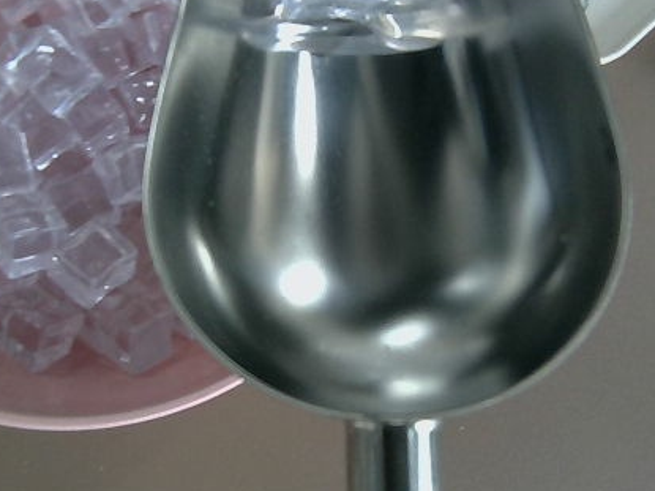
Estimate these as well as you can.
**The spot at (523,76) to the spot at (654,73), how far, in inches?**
10.2

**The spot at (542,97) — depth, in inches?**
5.2

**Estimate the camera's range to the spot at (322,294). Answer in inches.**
5.2

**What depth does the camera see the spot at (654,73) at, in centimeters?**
35.6

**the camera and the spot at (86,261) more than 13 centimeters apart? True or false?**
true

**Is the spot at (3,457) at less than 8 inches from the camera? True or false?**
false

